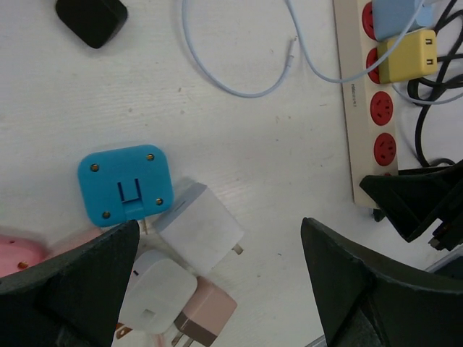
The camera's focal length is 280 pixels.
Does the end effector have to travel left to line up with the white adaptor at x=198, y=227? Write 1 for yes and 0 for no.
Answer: 1
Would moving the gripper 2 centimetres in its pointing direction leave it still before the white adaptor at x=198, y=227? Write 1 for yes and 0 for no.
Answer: 1
